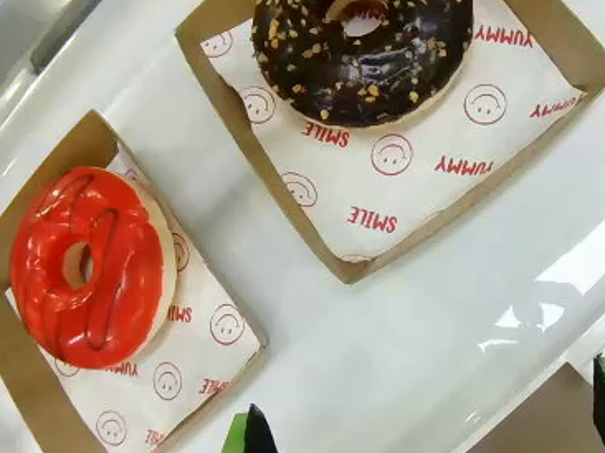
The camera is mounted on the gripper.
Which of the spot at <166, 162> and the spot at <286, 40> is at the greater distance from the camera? spot at <166, 162>
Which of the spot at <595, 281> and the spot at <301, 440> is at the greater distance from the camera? spot at <301, 440>
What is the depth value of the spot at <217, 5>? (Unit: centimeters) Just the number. 25
